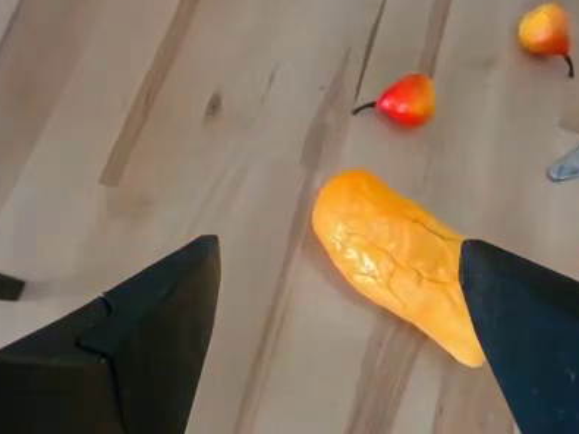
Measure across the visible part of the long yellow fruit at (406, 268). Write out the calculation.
Physical span ~ 5.0 cm
Edge pixels: (381, 305), (439, 222)
Apparent span = sqrt((439 - 381)**2 + (305 - 222)**2) = 101 px
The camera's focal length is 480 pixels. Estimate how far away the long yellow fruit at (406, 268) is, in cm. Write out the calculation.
Depth = focal length * physical span / apparent span = 480 * 5.0 / 101 = 23.8 cm
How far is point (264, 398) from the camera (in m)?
0.249
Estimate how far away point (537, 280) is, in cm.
8.2
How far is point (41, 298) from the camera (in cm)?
25.6
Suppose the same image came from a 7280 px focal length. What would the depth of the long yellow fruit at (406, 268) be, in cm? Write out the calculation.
Depth = focal length * physical span / apparent span = 7280 * 5.0 / 101 = 360.4 cm
